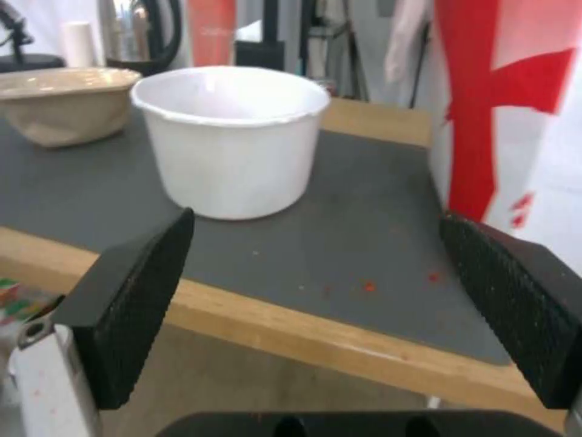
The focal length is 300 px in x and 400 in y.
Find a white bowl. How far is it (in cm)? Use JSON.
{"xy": [234, 139], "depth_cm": 28.0}
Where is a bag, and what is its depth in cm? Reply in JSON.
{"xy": [503, 91], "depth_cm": 22.0}
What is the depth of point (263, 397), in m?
1.040
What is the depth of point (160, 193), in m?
0.361
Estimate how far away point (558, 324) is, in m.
0.071
